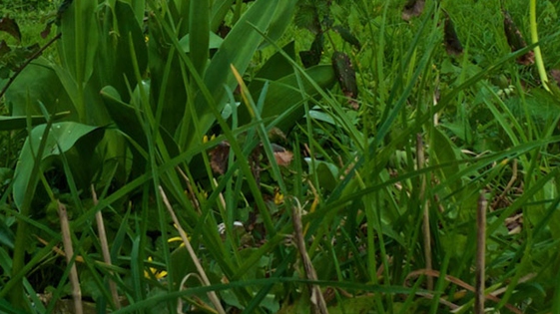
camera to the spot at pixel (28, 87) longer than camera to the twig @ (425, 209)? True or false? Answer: true
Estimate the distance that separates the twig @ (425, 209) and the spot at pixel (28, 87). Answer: 54.5 cm
